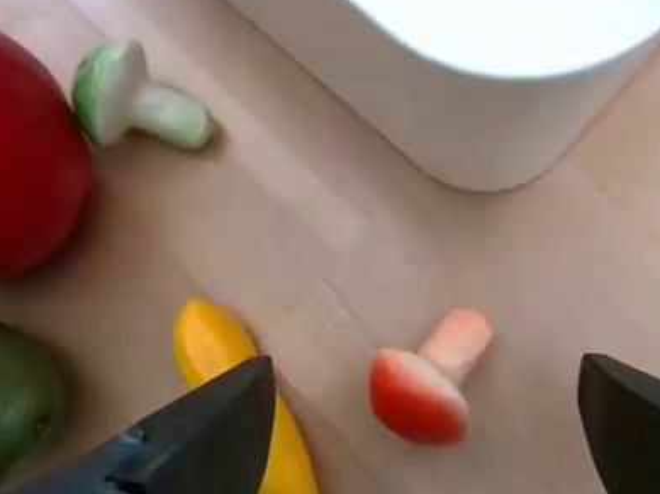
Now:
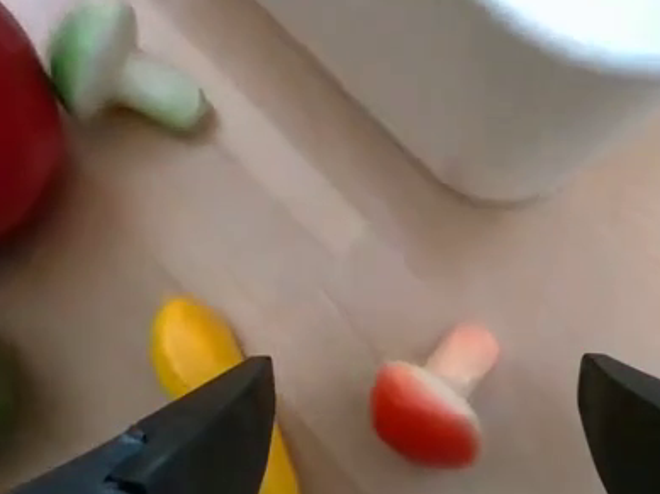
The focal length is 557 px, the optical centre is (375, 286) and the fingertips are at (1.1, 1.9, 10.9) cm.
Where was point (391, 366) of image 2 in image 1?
[385, 355]
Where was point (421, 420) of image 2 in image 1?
[412, 404]
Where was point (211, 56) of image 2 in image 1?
[215, 76]
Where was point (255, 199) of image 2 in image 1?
[262, 206]
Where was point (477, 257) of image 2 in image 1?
[470, 245]
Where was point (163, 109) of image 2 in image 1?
[175, 132]
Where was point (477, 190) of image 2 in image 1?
[466, 184]
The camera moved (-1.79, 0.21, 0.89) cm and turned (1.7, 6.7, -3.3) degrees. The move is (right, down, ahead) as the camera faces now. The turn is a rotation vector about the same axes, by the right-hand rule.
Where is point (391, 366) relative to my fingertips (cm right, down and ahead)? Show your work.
Same point in image 1: (385, 355)
Lens distortion: small
Corrected for the turn = (385, 355) rotated by (-1.7, -6.7, 3.3) degrees = (315, 371)
Shift in x = 315 - 391 = -76 px
Pixels from centre = 315 - 375 = -60 px
Depth = (focal length × move right - pixels from centre × move ahead) / shift = (557 × (-1.79) - (-60) × 0.89) / (-76) = (-997.03 - (-53.4)) / (-76) = -943.63 / (-76) = 12.4 cm
Right of the camera = (x - centre x) × depth / focal length = (391 - 375) × 12.4 / 557 = 0.4 cm
Down from the camera = (y - centre y) × depth / focal length = (366 - 286) × 12.4 / 557 = 1.8 cm
From the fingertips = (right, down, depth) - fingertips = (0.4, 1.8, 12.4) - (1.1, 1.9, 10.9) = (-0.7, -0.1, 1.5) cm
Between the fingers? maybe
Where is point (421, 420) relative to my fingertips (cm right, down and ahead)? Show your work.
Same point in image 1: (412, 404)
Lens distortion: small
Corrected for the turn = (412, 404) rotated by (-1.7, -6.7, 3.3) degrees = (339, 421)
Shift in x = 339 - 421 = -82 px
Pixels from centre = 339 - 375 = -36 px
Depth = (focal length × move right - pixels from centre × move ahead) / shift = (557 × (-1.79) - (-36) × 0.89) / (-82) = (-997.03 - (-32.04)) / (-82) = -964.99 / (-82) = 11.8 cm
Right of the camera = (x - centre x) × depth / focal length = (421 - 375) × 11.8 / 557 = 1.0 cm
Down from the camera = (y - centre y) × depth / focal length = (420 - 286) × 11.8 / 557 = 2.8 cm
From the fingertips = (right, down, depth) - fingertips = (1.0, 2.8, 11.8) - (1.1, 1.9, 10.9) = (-0.1, 0.9, 0.9) cm
Between the fingers? maybe
